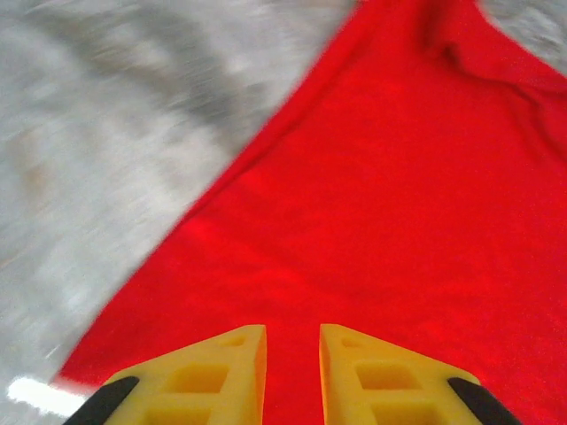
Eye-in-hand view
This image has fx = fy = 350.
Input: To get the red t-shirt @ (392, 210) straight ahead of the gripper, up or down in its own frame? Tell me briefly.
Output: Shift down.
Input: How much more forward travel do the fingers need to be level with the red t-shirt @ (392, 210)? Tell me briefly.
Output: It's 169 millimetres.
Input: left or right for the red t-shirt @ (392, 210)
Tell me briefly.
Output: Should be right.
